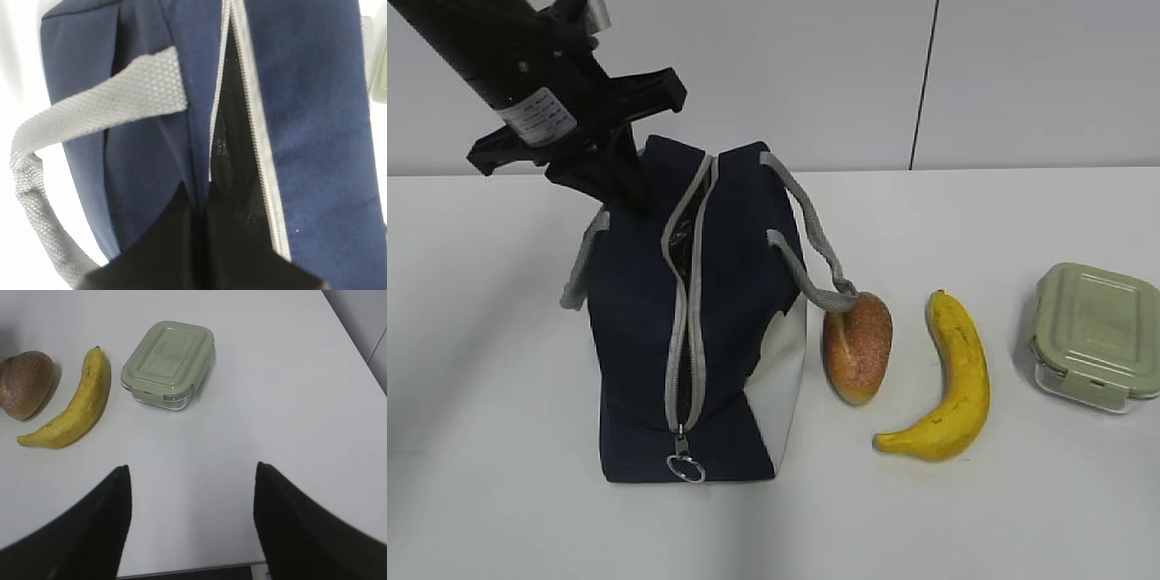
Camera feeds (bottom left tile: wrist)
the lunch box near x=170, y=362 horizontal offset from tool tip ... Left: 2.4 cm
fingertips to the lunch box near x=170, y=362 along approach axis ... 29.8 cm
